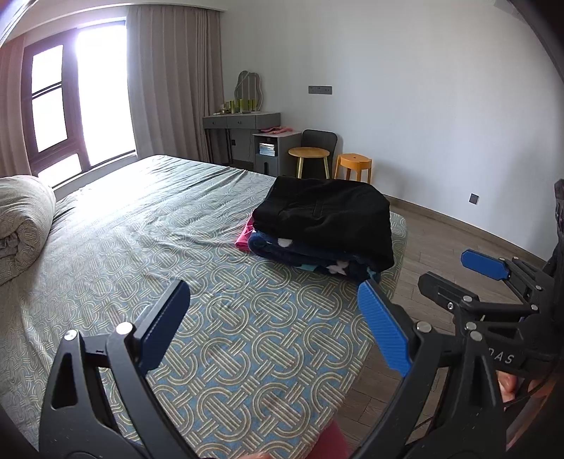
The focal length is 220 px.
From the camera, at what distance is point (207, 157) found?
274.7 cm

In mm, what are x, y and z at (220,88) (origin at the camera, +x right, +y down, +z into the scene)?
(-716, -1875, 2509)

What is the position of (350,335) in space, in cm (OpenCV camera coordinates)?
(12.8, 18.0, 30.2)

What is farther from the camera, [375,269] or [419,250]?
[419,250]

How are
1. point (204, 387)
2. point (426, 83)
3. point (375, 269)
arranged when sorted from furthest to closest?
point (426, 83) > point (375, 269) > point (204, 387)

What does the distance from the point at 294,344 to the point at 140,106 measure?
106.51 inches

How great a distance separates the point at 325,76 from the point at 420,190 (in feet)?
4.694

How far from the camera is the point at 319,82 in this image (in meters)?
1.785

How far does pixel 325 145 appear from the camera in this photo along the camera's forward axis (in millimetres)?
2013

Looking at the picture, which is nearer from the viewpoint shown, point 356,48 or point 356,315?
point 356,315

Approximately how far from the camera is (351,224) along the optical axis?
0.350 m

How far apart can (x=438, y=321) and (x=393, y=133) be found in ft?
5.112

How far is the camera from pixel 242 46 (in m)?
2.068

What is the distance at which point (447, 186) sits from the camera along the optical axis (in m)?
1.459

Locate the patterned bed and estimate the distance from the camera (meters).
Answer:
(246, 345), 0.305 meters

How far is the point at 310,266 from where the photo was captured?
42.5cm

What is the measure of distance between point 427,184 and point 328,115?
115.8 cm

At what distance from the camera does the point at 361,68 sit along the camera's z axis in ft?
4.835
